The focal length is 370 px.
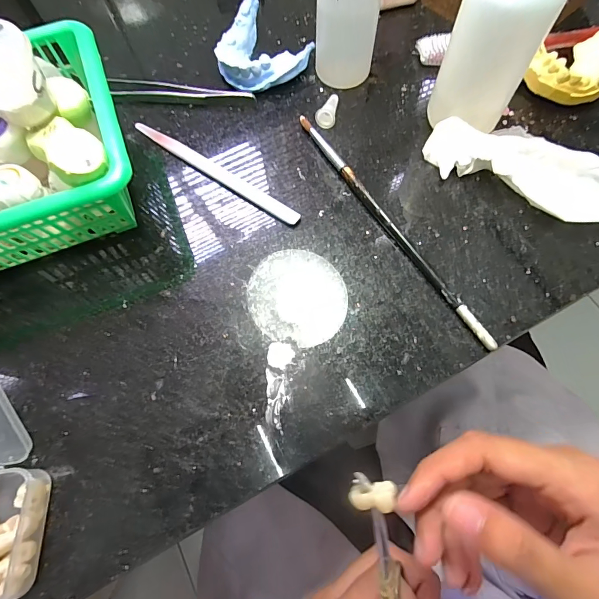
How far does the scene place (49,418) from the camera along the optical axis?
0.640 ft

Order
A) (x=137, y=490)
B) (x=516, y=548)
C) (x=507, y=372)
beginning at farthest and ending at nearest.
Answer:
(x=507, y=372)
(x=137, y=490)
(x=516, y=548)

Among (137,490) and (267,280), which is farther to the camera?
(267,280)

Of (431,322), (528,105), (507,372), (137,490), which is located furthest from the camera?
(507,372)

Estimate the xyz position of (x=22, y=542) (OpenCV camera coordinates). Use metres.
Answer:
(-0.122, 0.107, 0.166)

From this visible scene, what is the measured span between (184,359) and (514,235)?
0.677ft

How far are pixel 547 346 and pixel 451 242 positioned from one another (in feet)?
4.02

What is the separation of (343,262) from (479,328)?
0.08 meters

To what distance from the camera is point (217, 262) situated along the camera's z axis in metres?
0.22

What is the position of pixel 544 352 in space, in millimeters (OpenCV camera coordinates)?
(811, 173, 1211)

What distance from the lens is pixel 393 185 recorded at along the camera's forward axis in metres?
0.24

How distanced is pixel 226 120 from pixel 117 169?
0.11m

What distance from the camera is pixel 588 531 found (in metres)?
0.14

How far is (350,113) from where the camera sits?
25.9 centimetres

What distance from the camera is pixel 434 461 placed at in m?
0.16

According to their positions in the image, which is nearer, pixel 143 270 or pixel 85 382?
pixel 85 382

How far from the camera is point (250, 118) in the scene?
0.26 metres

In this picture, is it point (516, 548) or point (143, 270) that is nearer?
point (516, 548)

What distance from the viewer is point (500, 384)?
14.91 inches

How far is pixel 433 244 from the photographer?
22.1cm

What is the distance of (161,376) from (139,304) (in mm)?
45

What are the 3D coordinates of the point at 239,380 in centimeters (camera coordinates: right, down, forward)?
(-3.2, 4.3, 19.9)

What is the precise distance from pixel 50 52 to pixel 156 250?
5.28 inches
